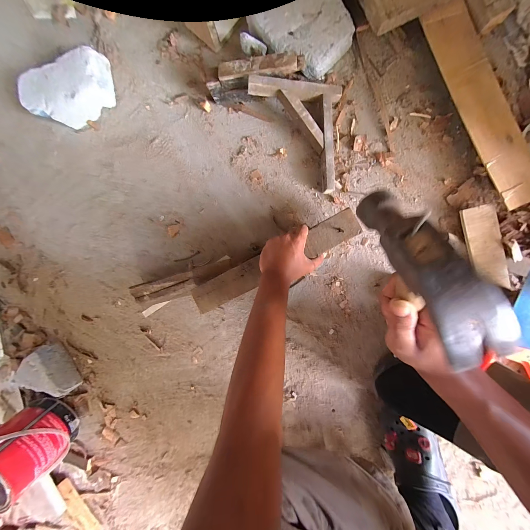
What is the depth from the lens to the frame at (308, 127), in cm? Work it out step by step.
Edges: (324, 83), (324, 193)
Physical span across the view ~ 24.0 cm
Apparent span = 193 - 83 = 110 px
Focal length ~ 220 px
Depth = focal length * physical span / apparent span = 220 * 24.0 / 110 = 48.0 cm
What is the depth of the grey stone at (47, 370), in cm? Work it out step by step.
Edges: (19, 388), (66, 350)
Physical span across the view ~ 15.9 cm
Apparent span = sqrt((66 - 19)**2 + (388 - 350)**2) = 60 px
Depth = focal length * physical span / apparent span = 220 * 15.9 / 60 = 58.3 cm
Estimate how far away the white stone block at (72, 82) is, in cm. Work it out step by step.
Edges: (21, 106), (110, 64)
Physical span across the view ~ 24.3 cm
Apparent span = sqrt((110 - 21)**2 + (106 - 64)**2) = 98 px
Depth = focal length * physical span / apparent span = 220 * 24.3 / 98 = 54.6 cm
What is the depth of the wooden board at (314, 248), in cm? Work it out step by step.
Edges: (195, 303), (357, 219)
Physical span across the view ~ 37.2 cm
Apparent span = sqrt((357 - 195)**2 + (303 - 219)**2) = 182 px
Depth = focal length * physical span / apparent span = 220 * 37.2 / 182 = 45.0 cm
